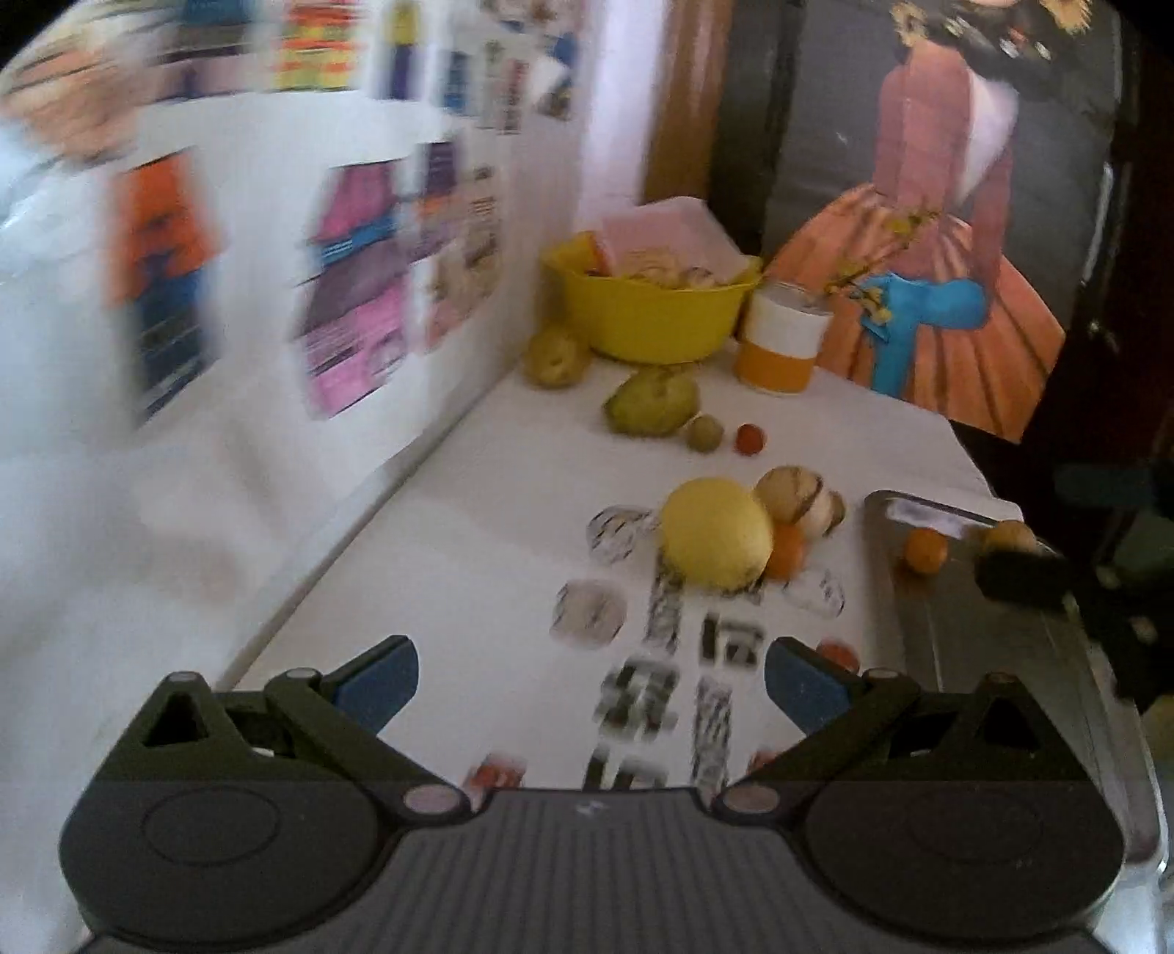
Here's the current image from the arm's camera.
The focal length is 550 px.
[request] The large yellow fruit located at (715, 534) is staying where it is; to get the yellow bowl located at (649, 312) there, must it go farther from the camera or closer to it?
[reply] closer
[request] Does the small orange located at (786, 551) have to shift right or left so it's in the horizontal middle of the photo?
[reply] left
[request] Does the yellow bowl located at (649, 312) appear to the left or to the right of the metal tray located at (953, 632) in the frame?
[reply] left
[request] Pretend the robot grabs the large yellow fruit located at (715, 534) and brings it to the metal tray located at (953, 632). Does the gripper carry it left or right in the frame?
[reply] right
[request] Depth from the camera, the yellow bowl located at (649, 312) as reference: is the metal tray located at (953, 632) farther or closer?
[reply] closer
[request] Is the large yellow fruit located at (715, 534) under 4 centimetres wide? Write 1 for yes and 0 for no.
[reply] 0
[request] Along the camera's depth axis, is the small orange located at (786, 551) closer or farther than the yellow bowl located at (649, 312)?
[reply] closer
[request] The yellow bowl located at (649, 312) won't move. To reach it, does the large yellow fruit located at (715, 534) go up or down in the image?
[reply] up
